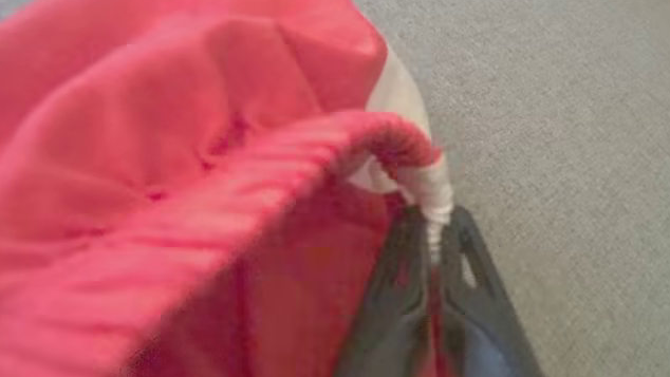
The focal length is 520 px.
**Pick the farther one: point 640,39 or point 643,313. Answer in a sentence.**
Comparing point 640,39 with point 643,313, the object at greater depth is point 640,39.

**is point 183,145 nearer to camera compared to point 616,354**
yes

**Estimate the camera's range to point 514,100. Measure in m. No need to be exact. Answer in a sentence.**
Point 514,100 sits 0.21 m from the camera.

